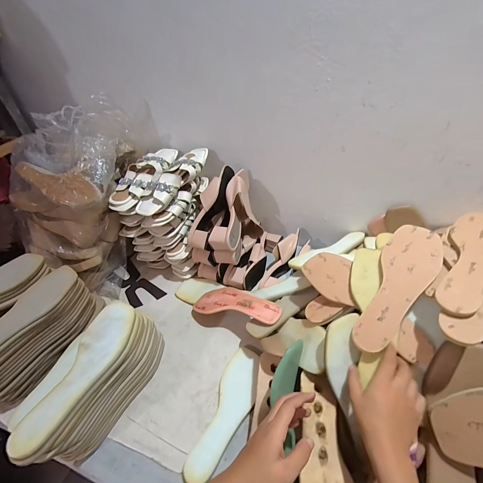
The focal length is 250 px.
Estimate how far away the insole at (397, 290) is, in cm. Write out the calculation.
Edges: (435, 233), (357, 347)
True size ≈ 23.1 cm
Size in pixels = √((435 − 357)² + (347 − 233)²) = 138 px
Depth = focal length × true size ÷ size in pixels = 250 × 23.1 ÷ 138 = 41.8 cm
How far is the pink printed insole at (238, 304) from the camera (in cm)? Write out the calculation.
Edges: (197, 300), (281, 314)
True size ≈ 20.6 cm
Size in pixels = √((281 − 197)² + (314 − 300)²) = 85 px
Depth = focal length × true size ÷ size in pixels = 250 × 20.6 ÷ 85 = 60.6 cm
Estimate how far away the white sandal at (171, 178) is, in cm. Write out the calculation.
Edges: (139, 214), (207, 149)
True size ≈ 24.5 cm
Size in pixels = √((207 − 139)² + (214 − 149)²) = 94 px
Depth = focal length × true size ÷ size in pixels = 250 × 24.5 ÷ 94 = 65.2 cm
